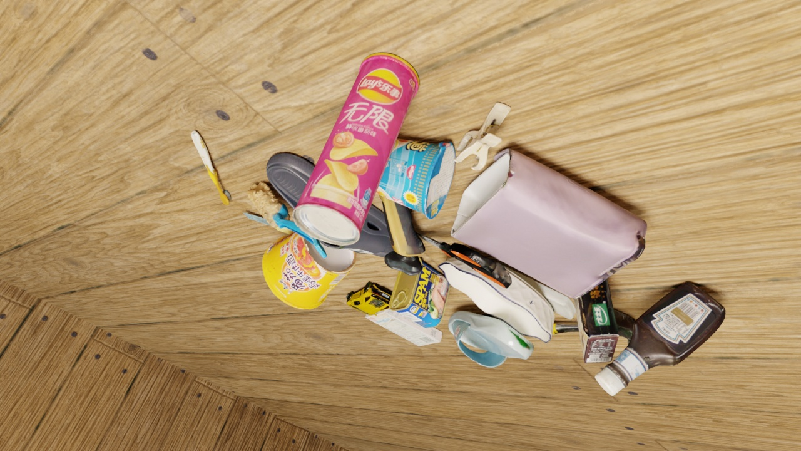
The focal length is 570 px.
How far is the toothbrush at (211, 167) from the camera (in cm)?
95.1
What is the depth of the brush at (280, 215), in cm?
87.6
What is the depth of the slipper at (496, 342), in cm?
103.1
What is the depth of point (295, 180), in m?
0.869
